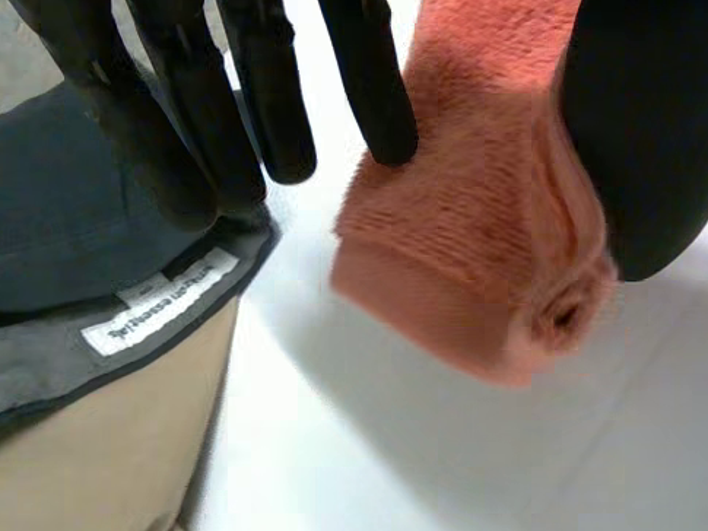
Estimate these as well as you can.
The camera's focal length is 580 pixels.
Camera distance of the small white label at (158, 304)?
24.2 cm.
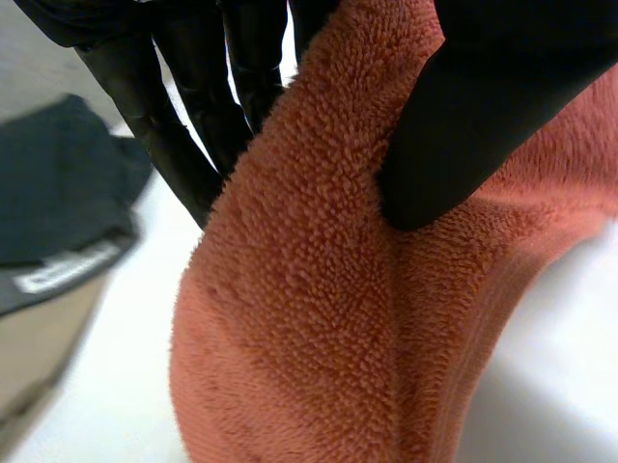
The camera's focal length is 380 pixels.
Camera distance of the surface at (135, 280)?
29.6 cm.
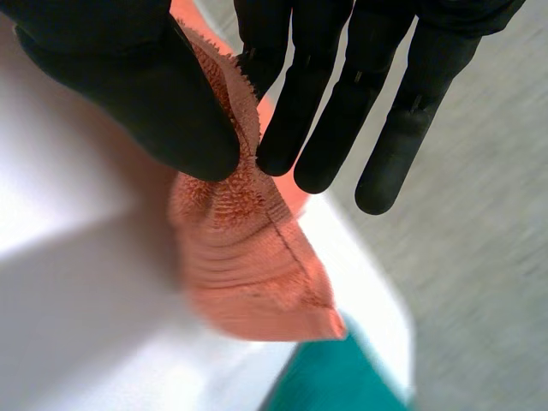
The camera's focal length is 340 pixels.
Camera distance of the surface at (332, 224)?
56.7 cm.
